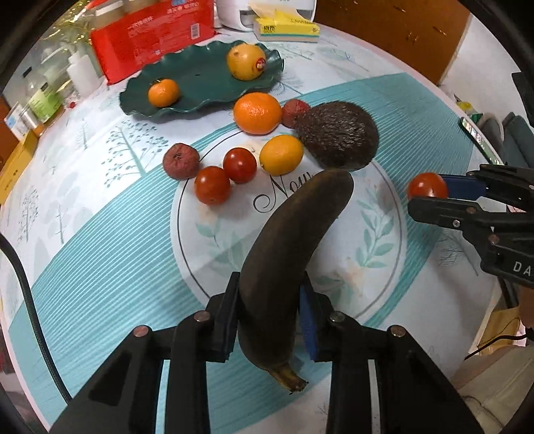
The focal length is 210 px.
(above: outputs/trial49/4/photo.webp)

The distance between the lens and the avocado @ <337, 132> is 5 inches.
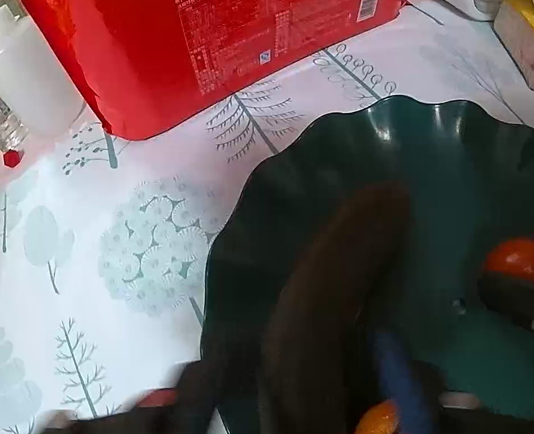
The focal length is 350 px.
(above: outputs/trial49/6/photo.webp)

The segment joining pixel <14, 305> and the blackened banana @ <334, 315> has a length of 8 inches.
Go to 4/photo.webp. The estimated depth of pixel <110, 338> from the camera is 4 inches.
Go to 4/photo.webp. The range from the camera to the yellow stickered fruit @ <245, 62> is 8 inches.
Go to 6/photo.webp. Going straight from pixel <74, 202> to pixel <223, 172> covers 4 inches.
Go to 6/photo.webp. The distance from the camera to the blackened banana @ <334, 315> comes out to 5 inches.
